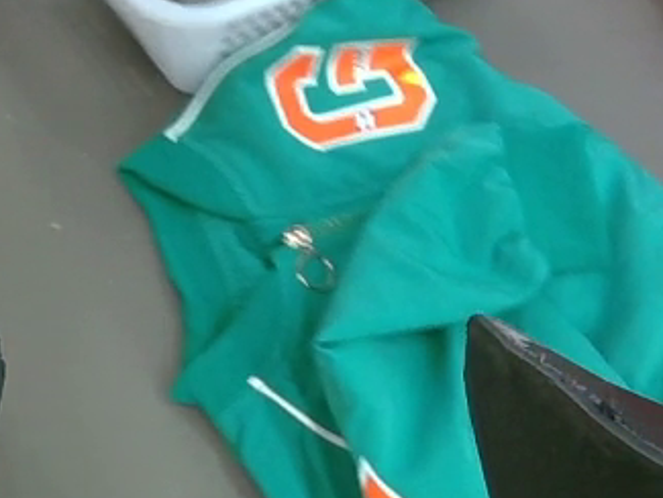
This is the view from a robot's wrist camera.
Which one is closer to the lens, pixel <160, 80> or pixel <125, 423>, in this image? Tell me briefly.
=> Depth-wise, of pixel <160, 80> and pixel <125, 423>, the nearer is pixel <125, 423>.
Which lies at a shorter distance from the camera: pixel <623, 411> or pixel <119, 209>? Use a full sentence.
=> When pixel <623, 411> and pixel <119, 209> are compared by distance to the camera, the closer is pixel <623, 411>.
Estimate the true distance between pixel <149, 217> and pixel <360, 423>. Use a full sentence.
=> The vector from pixel <149, 217> to pixel <360, 423> has a length of 177 mm.
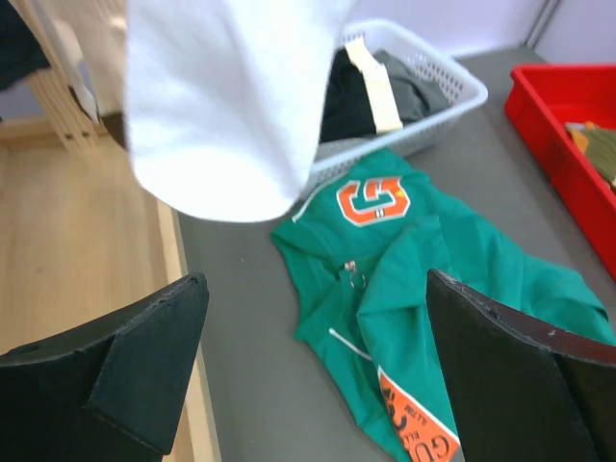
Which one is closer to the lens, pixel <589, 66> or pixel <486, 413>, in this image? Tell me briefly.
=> Depth-wise, of pixel <589, 66> and pixel <486, 413>, the nearer is pixel <486, 413>.
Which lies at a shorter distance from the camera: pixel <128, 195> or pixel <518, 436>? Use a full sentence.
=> When pixel <128, 195> and pixel <518, 436> are compared by distance to the camera, the closer is pixel <518, 436>.
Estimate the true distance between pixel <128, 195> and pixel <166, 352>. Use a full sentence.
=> The vector from pixel <128, 195> to pixel <166, 352> has a length of 467 mm.
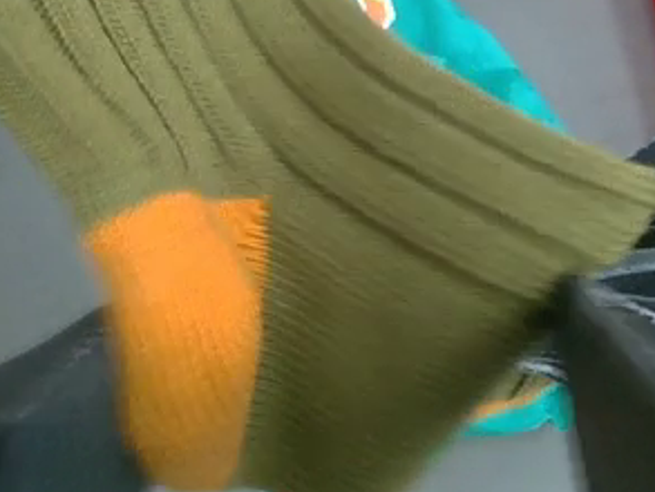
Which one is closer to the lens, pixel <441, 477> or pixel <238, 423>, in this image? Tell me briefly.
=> Depth-wise, of pixel <441, 477> and pixel <238, 423>, the nearer is pixel <238, 423>.
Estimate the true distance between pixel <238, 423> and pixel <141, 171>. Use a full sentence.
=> The vector from pixel <238, 423> to pixel <141, 171> has a length of 43 mm.
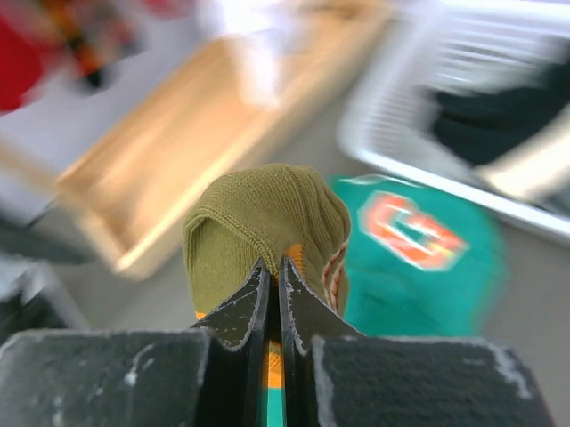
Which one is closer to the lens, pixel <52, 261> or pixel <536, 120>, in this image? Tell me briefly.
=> Depth-wise, of pixel <52, 261> and pixel <536, 120>, the nearer is pixel <52, 261>.
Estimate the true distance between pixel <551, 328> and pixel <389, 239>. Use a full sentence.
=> The vector from pixel <551, 328> to pixel <389, 239> has a length of 188 mm.
